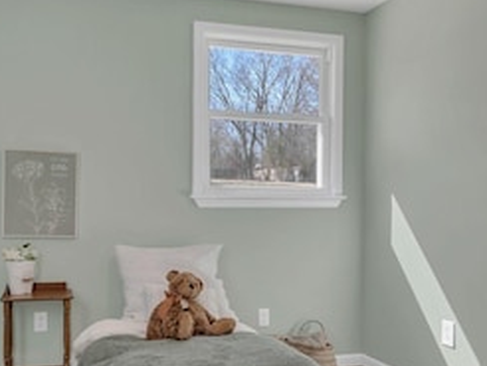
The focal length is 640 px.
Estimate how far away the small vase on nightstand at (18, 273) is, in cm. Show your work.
Opposite edges: (21, 243), (28, 296)
Actual size: about 30.1 cm
Size in the image = sqrt((28 - 21)^2 + (296 - 243)^2) = 53 px
Depth = focal length * actual size / size in the image = 640 * 30.1 / 53 = 363.5 cm
